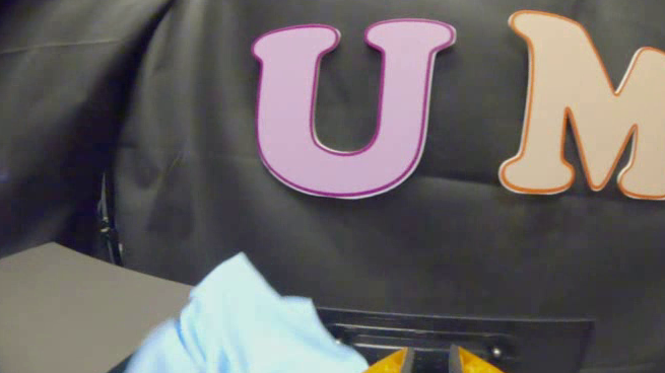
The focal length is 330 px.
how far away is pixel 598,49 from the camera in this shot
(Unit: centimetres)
Looking through the camera, pixel 598,49 is about 33.2 centimetres away.
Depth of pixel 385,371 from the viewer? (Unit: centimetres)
The photo places pixel 385,371 at a depth of 10.4 centimetres.
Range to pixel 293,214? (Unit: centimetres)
The distance between the lens and pixel 293,214 is 47.1 centimetres.
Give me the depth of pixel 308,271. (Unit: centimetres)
In camera coordinates, pixel 308,271 has a depth of 47.4 centimetres.
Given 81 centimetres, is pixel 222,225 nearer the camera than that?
yes
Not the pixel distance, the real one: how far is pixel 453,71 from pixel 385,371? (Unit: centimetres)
Pixel 453,71 and pixel 385,371 sit about 40.9 centimetres from each other.
